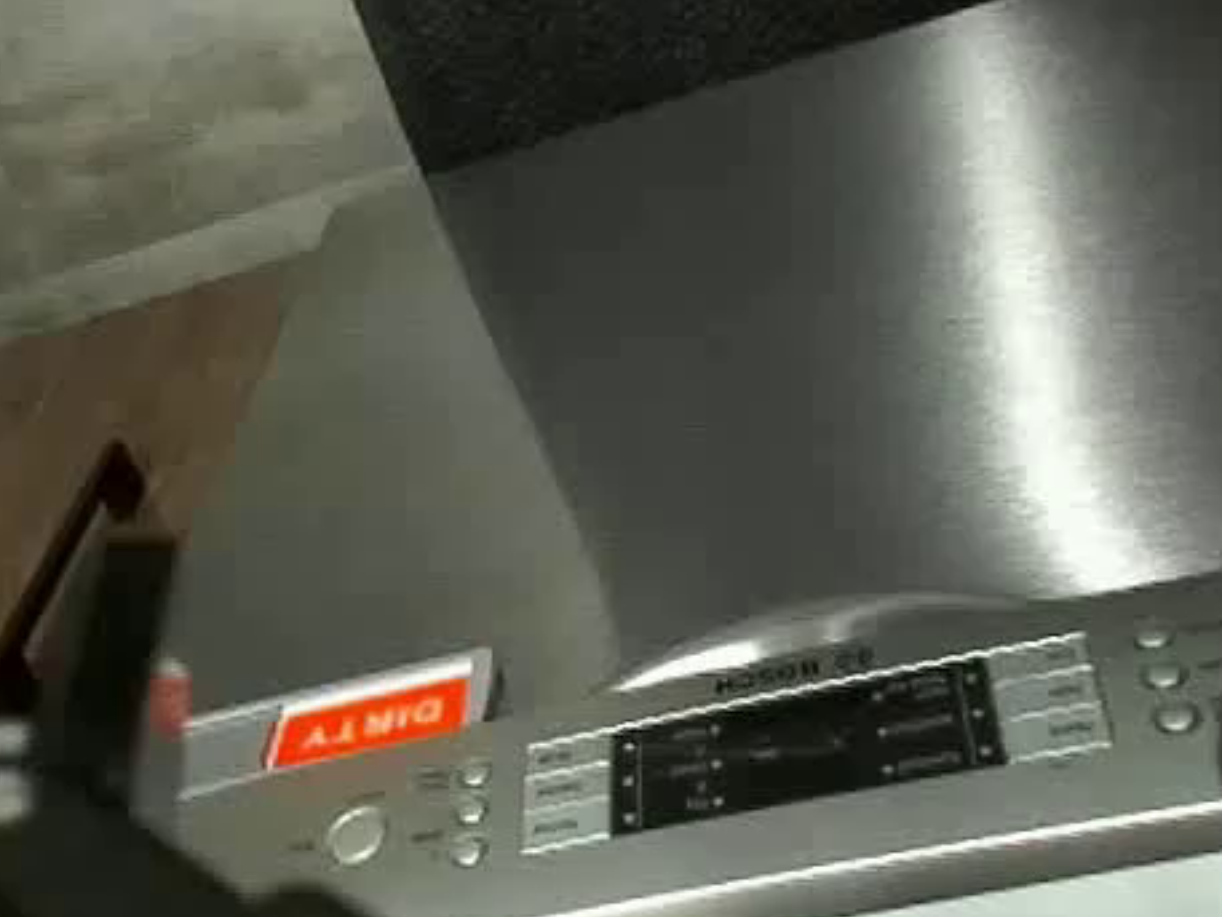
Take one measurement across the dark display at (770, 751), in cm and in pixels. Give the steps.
Actual span ~ 11.8 cm
Endpoints: (612, 782), (990, 709)
Apparent span = sqrt((990 - 612)**2 + (782 - 709)**2) = 385 px
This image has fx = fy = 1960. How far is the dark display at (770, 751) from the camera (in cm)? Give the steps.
Distance = focal length * actual span / apparent span = 1960 * 11.8 / 385 = 60.1 cm
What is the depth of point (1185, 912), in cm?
51.5
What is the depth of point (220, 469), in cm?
99.8
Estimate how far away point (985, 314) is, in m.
0.83
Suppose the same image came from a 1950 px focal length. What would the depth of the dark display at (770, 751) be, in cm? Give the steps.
Distance = focal length * actual span / apparent span = 1950 * 11.8 / 385 = 59.8 cm
